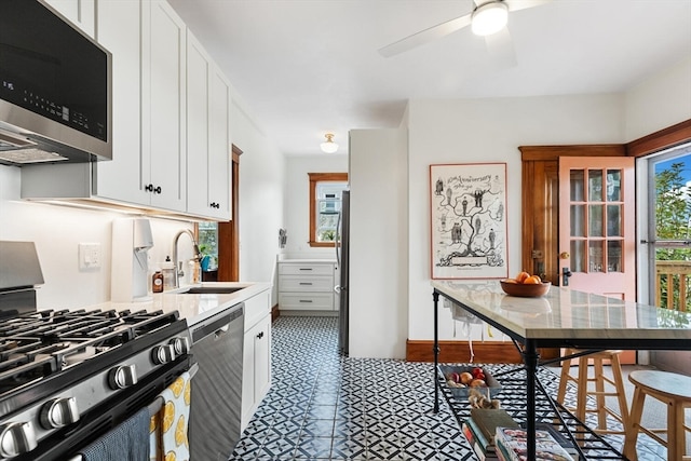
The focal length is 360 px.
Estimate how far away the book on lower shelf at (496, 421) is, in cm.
171.6
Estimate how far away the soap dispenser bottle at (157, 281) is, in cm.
223.2
